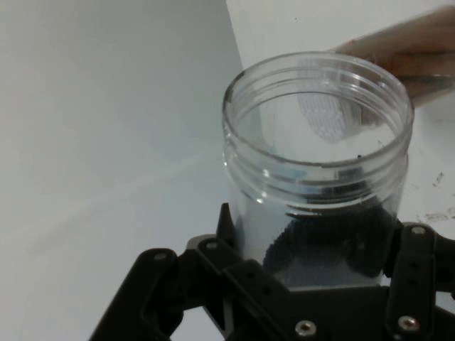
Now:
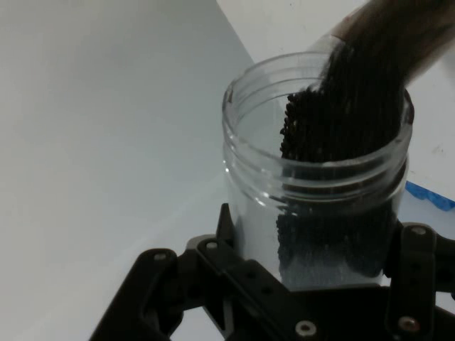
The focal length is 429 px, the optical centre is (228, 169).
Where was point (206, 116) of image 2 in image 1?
[181, 105]
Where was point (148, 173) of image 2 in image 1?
[107, 143]
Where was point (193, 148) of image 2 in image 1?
[159, 132]
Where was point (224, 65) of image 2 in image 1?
[213, 62]
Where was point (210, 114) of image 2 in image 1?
[185, 104]
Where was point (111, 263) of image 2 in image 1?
[42, 223]
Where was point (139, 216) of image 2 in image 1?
[85, 183]
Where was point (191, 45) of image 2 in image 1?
[188, 32]
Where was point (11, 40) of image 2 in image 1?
out of view
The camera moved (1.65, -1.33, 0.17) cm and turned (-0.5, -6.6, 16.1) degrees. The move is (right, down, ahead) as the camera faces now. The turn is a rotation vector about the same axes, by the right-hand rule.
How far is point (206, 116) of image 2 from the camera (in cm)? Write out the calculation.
Same point in image 1: (181, 105)
Lens distortion: small
Without the rotation = (181, 105) rotated by (0.5, 6.6, -16.1) degrees = (214, 110)
Disparity in x = 214 − 206 = 8 px, too small to triangulate
Depth by eye ≈ 91.4 cm
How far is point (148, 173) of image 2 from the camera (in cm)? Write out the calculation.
Same point in image 1: (107, 143)
Lens distortion: small
Without the rotation = (107, 143) rotated by (0.5, 6.6, -16.1) degrees = (155, 167)
Disparity in x = 155 − 148 = 7 px, too small to triangulate
Depth by eye ≈ 89.5 cm
